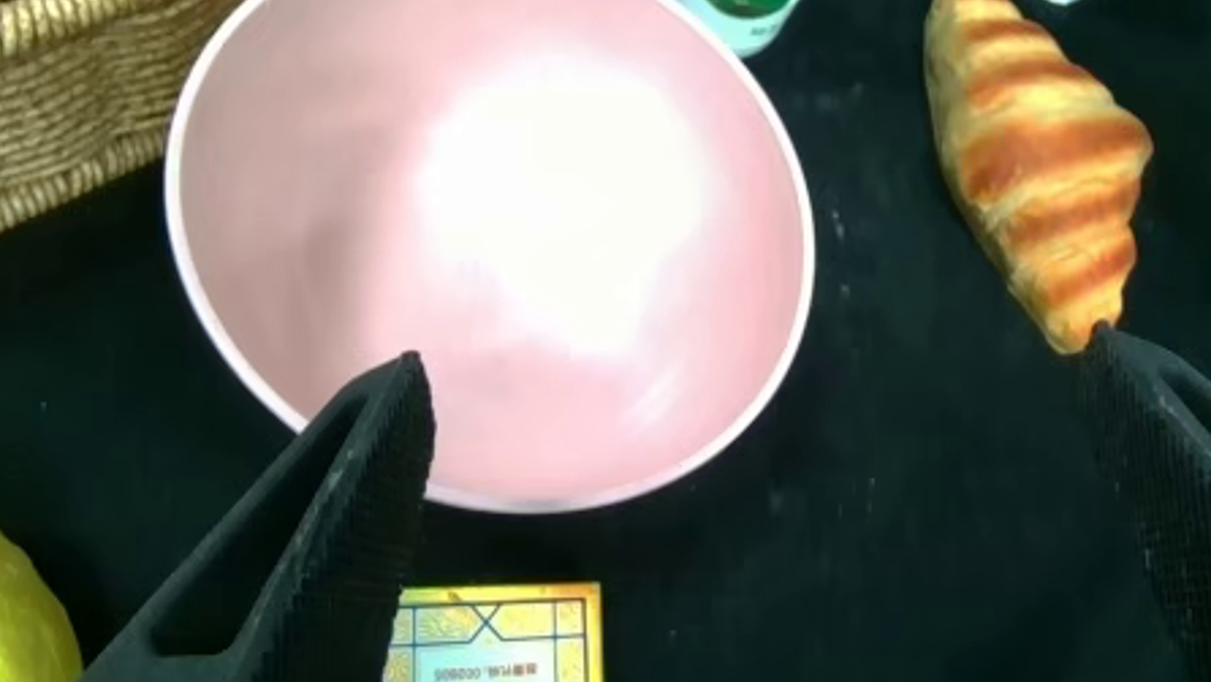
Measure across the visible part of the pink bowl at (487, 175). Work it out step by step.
Real span ≈ 14.7 cm
Opposite edges: (195, 65), (786, 366)
Apparent span = √((786 - 195)² + (366 - 65)²) = 663 px
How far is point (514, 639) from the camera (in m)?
0.224
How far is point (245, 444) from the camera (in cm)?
23.1
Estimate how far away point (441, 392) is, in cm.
24.5
